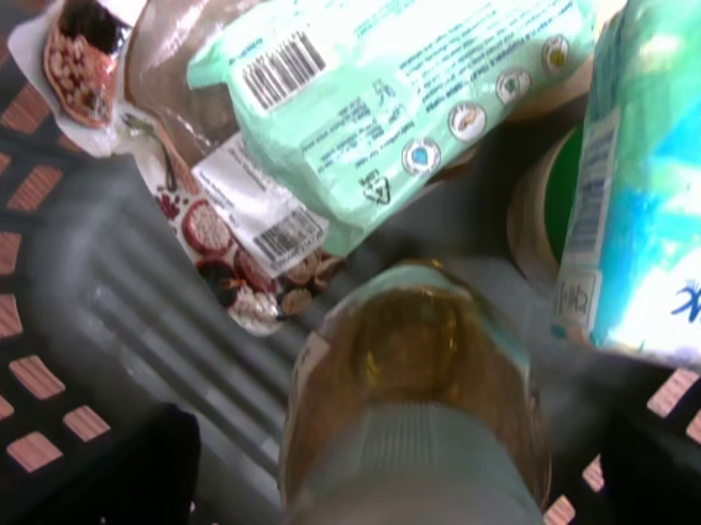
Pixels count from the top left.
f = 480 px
Query: Which of the surface at (152, 328) and the surface at (456, 149) is at the greater distance from the camera? Reply in plain English.
Result: Seen from the camera, of the surface at (152, 328) and the surface at (456, 149) the further one is the surface at (152, 328).
